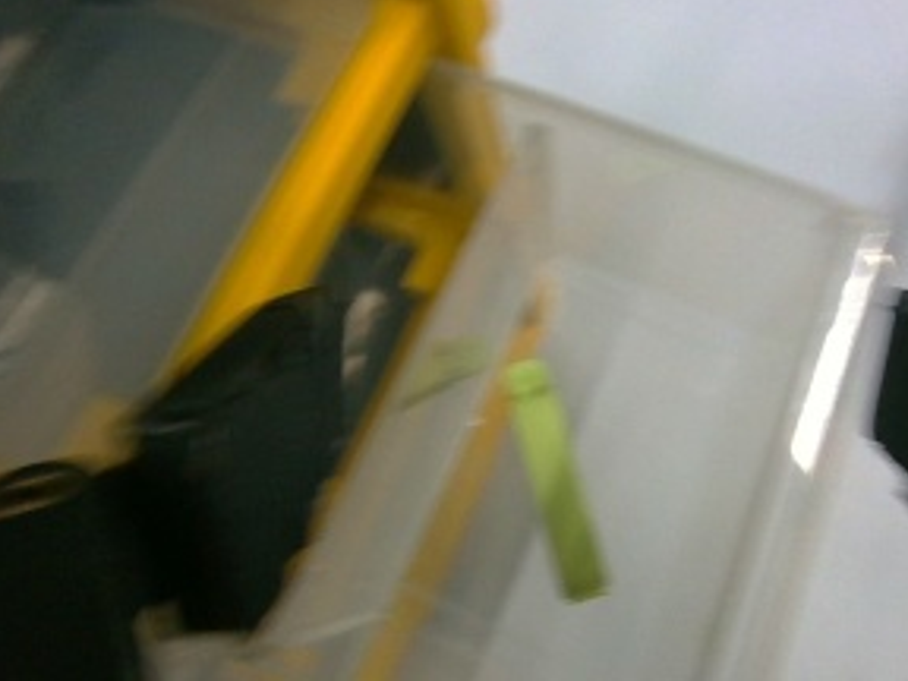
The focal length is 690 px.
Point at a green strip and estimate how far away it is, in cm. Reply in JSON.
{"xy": [540, 417], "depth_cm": 19.2}
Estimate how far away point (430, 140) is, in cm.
17.5
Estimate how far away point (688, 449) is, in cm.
31.4
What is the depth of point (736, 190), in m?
0.14
